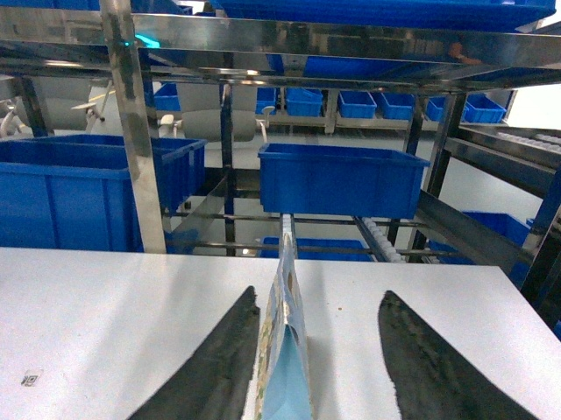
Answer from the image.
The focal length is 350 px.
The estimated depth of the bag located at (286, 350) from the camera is 27.4cm.
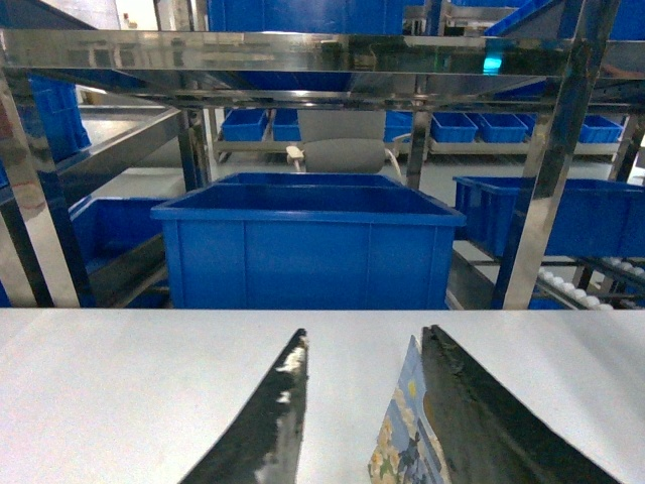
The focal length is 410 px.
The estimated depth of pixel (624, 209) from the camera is 97.8cm.
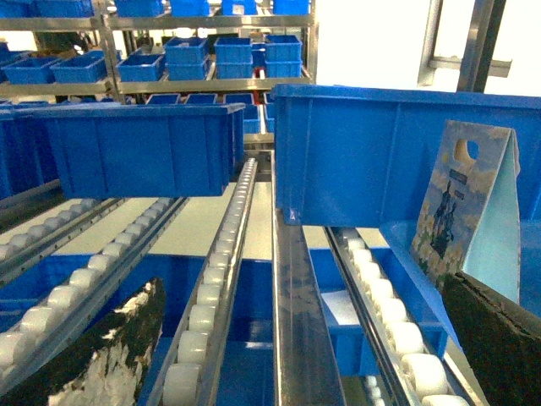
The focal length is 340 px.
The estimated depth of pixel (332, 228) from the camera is 49.7cm.
